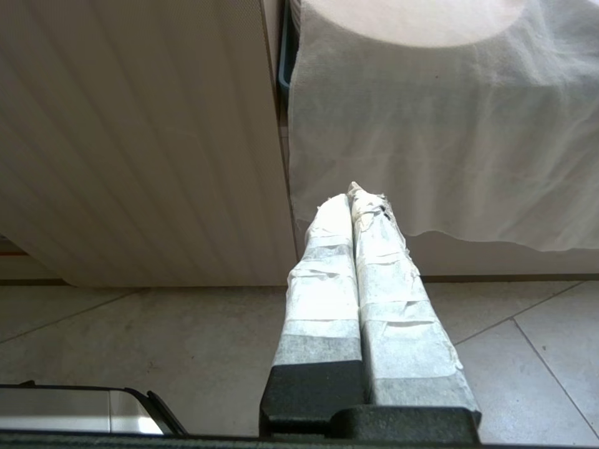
(1) Is it the closed ribbed door near (x=104, y=138) or pixel (x=506, y=398) that's farther from the camera?
A: pixel (x=506, y=398)
B: the closed ribbed door near (x=104, y=138)
Solution: A
(2) What distance is the white cloth near (x=509, y=125) from the camera at?
A: 24 cm
B: 38 cm
Solution: B
(3) Quick one: pixel (x=120, y=65) or pixel (x=513, y=135), which is farther out from the camera?
A: pixel (x=513, y=135)
B: pixel (x=120, y=65)
Solution: A
